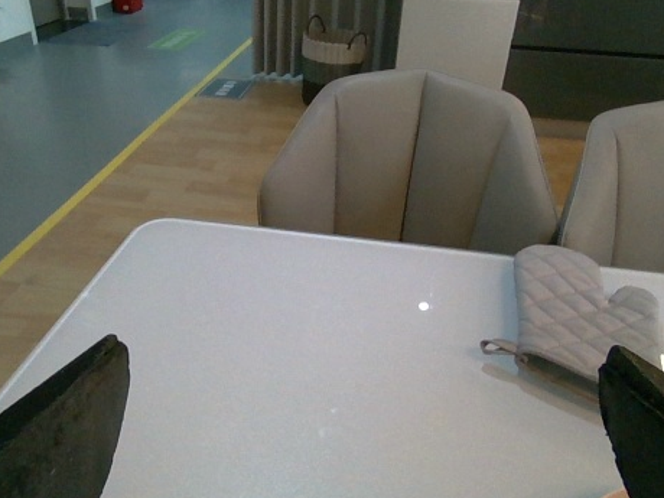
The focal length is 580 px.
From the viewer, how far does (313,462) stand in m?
0.50

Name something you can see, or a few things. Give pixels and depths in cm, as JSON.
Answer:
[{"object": "chairs", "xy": [410, 159], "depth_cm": 90.1}]

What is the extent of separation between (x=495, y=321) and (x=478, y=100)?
0.35m

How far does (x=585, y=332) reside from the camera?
621 millimetres

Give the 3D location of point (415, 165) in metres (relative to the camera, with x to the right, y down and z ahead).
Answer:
(0.129, -0.131, 0.904)

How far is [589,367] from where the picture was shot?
1.850 feet

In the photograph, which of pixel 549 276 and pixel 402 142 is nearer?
pixel 549 276

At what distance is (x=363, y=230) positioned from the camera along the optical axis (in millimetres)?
941

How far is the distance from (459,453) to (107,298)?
0.44 meters

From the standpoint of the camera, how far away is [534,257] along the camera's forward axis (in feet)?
2.43

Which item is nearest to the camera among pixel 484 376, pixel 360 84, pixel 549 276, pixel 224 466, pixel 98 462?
pixel 98 462

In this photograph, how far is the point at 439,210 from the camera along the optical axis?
91.8 cm

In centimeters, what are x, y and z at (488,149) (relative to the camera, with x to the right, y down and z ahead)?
(23.3, -14.9, 86.6)

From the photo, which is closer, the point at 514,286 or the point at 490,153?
the point at 514,286

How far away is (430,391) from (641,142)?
0.55 m

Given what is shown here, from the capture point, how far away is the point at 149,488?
1.523ft

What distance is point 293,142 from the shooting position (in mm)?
870

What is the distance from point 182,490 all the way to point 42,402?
0.43 metres
